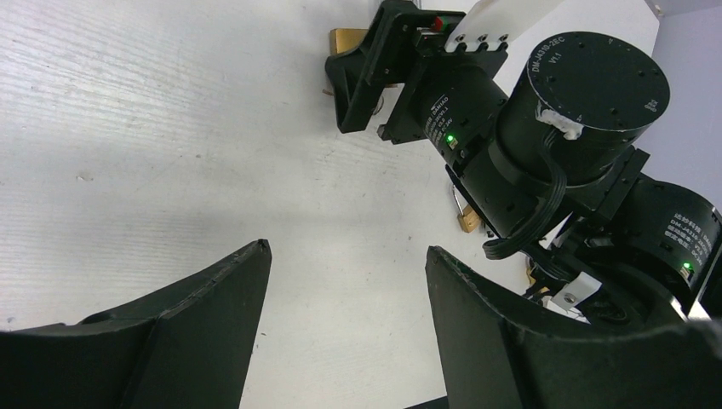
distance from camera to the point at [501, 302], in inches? Roughly 3.4 in.
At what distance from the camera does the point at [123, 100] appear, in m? Roughly 0.241 m.
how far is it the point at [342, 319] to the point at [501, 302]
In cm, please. Roughly 31.6 cm.
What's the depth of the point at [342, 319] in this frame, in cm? Roughly 38.4 cm.
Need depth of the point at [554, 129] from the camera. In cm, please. Roughly 15.8 cm.
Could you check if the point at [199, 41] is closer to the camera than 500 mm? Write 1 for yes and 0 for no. 1
